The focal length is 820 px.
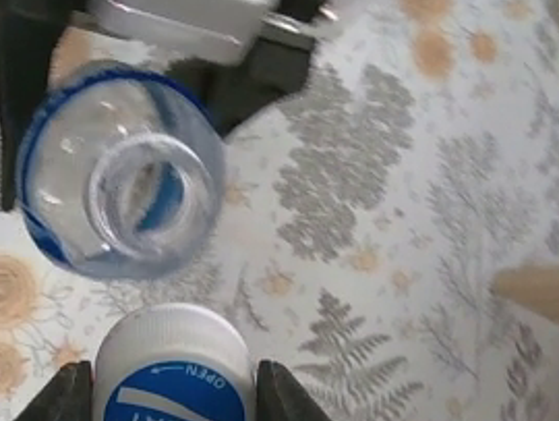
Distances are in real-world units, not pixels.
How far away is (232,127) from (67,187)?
0.322ft

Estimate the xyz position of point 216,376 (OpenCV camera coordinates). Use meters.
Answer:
(-0.011, 0.028, 0.135)

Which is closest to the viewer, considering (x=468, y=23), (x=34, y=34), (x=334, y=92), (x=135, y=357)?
(x=135, y=357)

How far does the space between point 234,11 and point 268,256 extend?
0.987 feet

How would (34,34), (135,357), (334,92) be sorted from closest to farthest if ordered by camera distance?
(135,357)
(34,34)
(334,92)

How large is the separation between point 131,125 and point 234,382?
10.0cm

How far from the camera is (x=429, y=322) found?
1.721ft

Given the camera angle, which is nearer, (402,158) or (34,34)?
(34,34)

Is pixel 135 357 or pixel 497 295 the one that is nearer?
pixel 135 357

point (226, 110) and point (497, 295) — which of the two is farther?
point (497, 295)

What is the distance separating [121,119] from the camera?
21.7cm

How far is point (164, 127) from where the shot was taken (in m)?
0.217

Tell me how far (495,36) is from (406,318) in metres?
0.197

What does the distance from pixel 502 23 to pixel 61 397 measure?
1.665ft

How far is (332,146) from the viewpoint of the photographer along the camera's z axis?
514 mm

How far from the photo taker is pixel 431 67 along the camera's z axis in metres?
0.546

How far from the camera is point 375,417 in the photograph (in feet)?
1.653

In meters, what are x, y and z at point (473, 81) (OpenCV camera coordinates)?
(0.124, -0.082, 0.555)

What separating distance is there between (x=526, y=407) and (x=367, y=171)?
188 millimetres

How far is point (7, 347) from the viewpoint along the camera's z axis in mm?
430

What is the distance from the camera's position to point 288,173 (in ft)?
1.646

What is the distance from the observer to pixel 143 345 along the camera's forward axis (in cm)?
13.6

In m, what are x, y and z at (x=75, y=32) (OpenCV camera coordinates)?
(-0.117, -0.102, 0.465)
